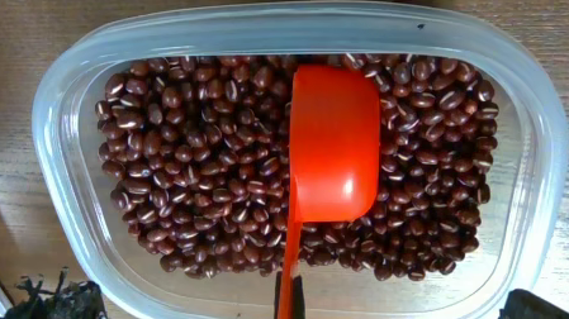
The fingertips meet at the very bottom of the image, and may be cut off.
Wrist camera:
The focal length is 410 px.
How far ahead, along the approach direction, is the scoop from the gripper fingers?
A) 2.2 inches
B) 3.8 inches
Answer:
A
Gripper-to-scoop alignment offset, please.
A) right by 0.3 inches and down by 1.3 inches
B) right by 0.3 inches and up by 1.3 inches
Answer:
B
